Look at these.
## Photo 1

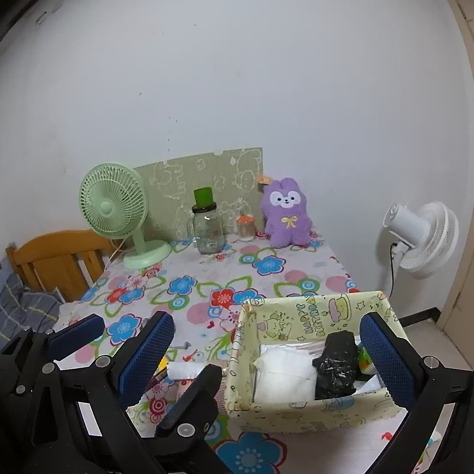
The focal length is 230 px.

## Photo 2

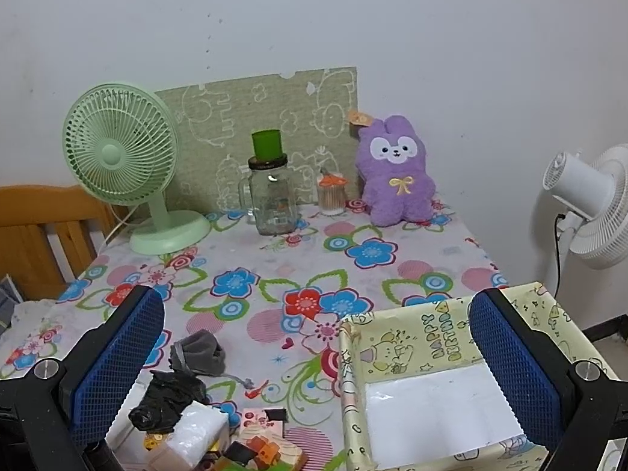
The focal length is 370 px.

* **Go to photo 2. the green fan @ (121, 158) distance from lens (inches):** 21.4
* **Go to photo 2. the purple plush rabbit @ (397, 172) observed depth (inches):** 26.5
